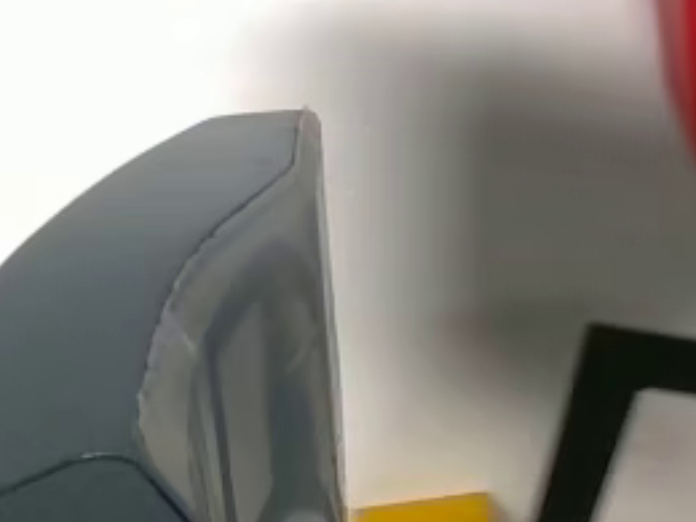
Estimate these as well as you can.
Query: How far off is the spot at (x=445, y=226) from whoever took this picture, in cm? Tell me briefly.
Result: Maybe 25.5 centimeters.
Query: Could you estimate how far the spot at (x=352, y=287) is from the camera, in cm? Tell me briefly.
Result: Roughly 26.7 centimeters.
Query: If you measured straight from the spot at (x=475, y=464) to the spot at (x=590, y=325) with a ruler, what would you get, in cm? Tell me briefly.
Result: ~5.5 centimeters
Query: If you stretched a string from the spot at (x=681, y=247) straight to the spot at (x=408, y=223), how long would it be, in cm? Tell me briefly.
Result: Looks like 6.5 centimeters.
Query: Compare the spot at (x=681, y=247) with the spot at (x=475, y=464): which one is closer to the camera? Answer in a sentence.
Result: That would be the spot at (x=681, y=247).
Query: Say the depth of the spot at (x=590, y=325). Use cm. Tell me briefly.
Result: Roughly 26.6 centimeters from the viewpoint.
Query: Range to the spot at (x=408, y=223), in cm? Answer in a sentence.
Result: The spot at (x=408, y=223) sits about 25.5 centimeters away.
